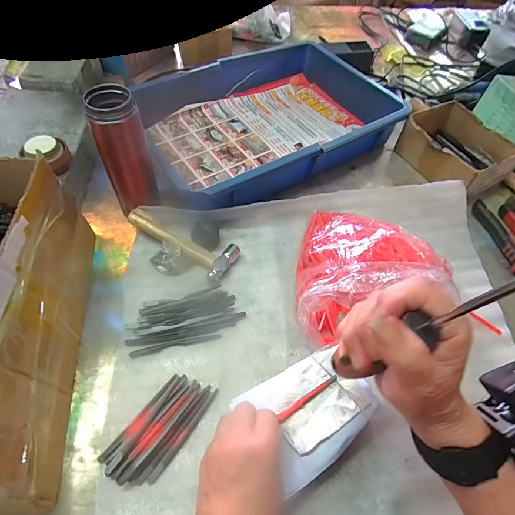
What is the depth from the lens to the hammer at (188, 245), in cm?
47.8
